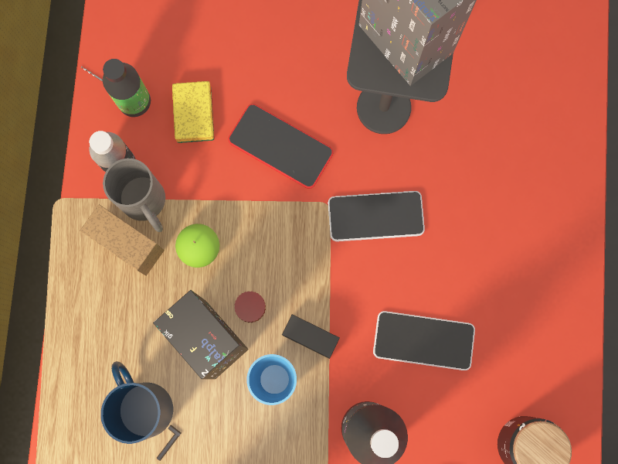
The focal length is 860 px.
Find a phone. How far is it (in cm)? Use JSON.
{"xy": [375, 216], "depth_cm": 128.9}
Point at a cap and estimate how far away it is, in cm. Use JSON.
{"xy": [249, 306], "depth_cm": 125.6}
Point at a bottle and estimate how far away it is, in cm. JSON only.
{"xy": [126, 87], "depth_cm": 121.9}
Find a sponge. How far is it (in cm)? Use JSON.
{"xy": [192, 111], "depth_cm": 130.1}
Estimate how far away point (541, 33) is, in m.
1.346
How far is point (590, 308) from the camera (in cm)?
127.5
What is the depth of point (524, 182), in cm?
130.7
